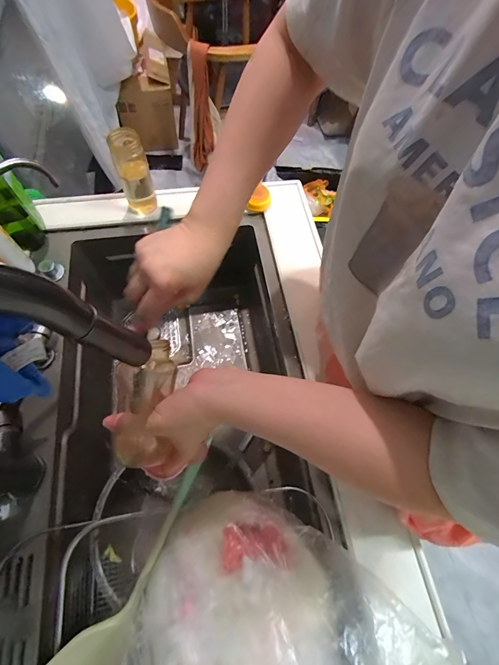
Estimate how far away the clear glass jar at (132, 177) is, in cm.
58.3
